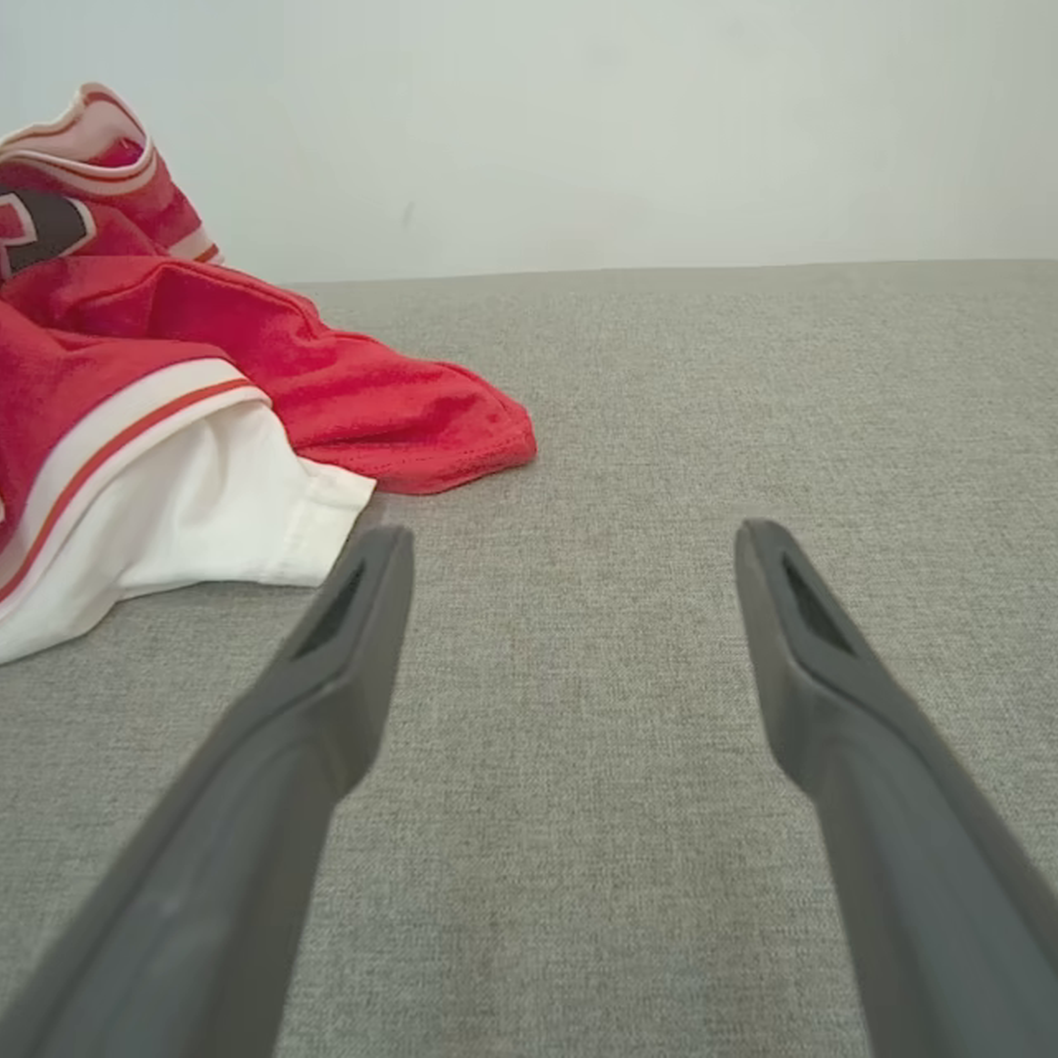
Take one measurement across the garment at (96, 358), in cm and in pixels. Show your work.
Actual span ≈ 14.1 cm
Edges: (34, 128), (159, 590)
Apparent span = sqrt((159 - 34)^2 + (590 - 128)^2) = 479 px
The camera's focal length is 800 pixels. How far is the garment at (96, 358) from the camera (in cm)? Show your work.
Depth = focal length * actual span / apparent span = 800 * 14.1 / 479 = 23.5 cm
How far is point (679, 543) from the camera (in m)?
0.253
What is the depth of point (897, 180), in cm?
62.4
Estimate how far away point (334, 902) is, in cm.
17.8
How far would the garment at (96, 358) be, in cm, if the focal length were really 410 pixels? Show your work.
Depth = focal length * actual span / apparent span = 410 * 14.1 / 479 = 12.1 cm
